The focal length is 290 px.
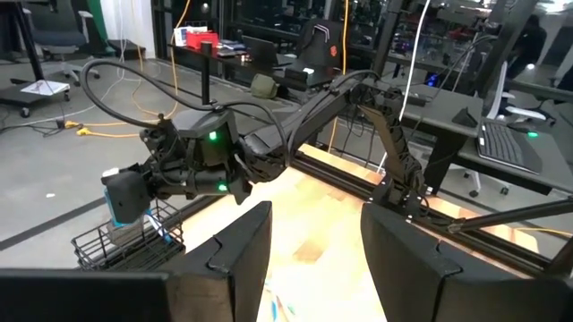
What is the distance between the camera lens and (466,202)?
2.445 meters

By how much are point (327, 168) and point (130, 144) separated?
223.7 cm

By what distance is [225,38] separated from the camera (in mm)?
4111

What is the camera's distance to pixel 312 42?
3259mm

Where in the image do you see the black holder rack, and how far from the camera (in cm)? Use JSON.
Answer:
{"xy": [121, 246], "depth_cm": 50.7}

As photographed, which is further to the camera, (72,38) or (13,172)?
(72,38)

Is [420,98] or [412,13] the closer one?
[412,13]

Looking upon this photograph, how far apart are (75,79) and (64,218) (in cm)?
257.1

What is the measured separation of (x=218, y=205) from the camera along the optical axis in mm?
707

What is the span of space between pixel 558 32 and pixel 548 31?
8.9cm

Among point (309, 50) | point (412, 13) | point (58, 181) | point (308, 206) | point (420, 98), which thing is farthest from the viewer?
point (309, 50)

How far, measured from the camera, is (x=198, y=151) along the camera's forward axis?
372 mm

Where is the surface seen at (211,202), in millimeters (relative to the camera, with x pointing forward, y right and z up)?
(707, -189, -95)

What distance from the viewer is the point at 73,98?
10.433 ft

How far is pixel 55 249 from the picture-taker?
1.524m

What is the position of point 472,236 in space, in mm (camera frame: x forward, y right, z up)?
(718, 457, -182)

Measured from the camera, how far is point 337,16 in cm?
337.3

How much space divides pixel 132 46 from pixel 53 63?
4.648ft
